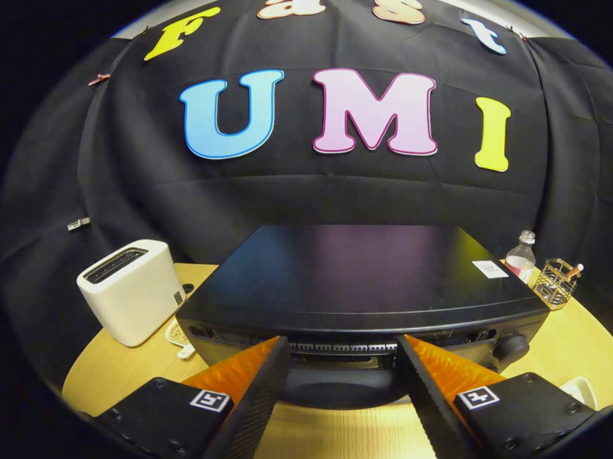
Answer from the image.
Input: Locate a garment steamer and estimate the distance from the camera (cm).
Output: I'd need a view that shows the garment steamer, and this one doesn't.
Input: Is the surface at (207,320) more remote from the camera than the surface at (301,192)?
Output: no
